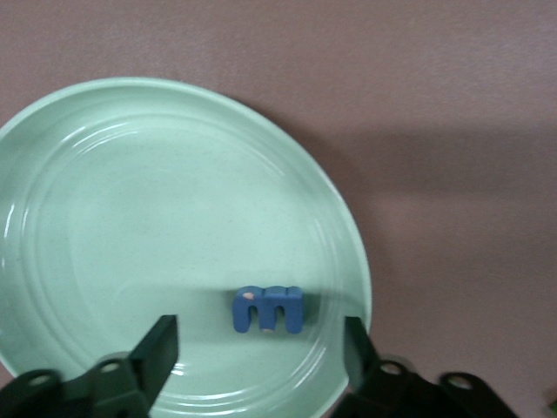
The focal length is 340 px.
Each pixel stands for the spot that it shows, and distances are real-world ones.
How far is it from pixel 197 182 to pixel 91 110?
5.4 centimetres

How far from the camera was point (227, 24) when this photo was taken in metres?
0.149

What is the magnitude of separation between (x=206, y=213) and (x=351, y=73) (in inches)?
3.69

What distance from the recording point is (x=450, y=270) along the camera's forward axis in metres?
0.171

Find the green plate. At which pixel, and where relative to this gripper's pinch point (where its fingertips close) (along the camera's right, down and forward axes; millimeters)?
(104, 174), offset (-77, -81, 0)

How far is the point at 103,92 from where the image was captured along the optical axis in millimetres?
138

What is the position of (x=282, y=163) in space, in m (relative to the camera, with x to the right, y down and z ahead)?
(0.000, -0.022, 0.153)

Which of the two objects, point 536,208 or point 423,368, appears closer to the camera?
point 536,208

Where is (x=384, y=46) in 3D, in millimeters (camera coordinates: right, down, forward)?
(45, -72, 146)

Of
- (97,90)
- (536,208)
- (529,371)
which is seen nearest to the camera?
(97,90)

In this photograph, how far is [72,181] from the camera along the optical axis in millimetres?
165

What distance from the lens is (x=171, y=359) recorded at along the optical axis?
14.6 centimetres

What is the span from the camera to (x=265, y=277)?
172 mm

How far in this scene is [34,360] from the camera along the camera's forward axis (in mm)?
177

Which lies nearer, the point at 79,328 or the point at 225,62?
the point at 225,62

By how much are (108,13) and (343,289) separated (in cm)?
16.7

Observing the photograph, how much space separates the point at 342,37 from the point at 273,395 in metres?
0.183

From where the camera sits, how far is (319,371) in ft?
0.565
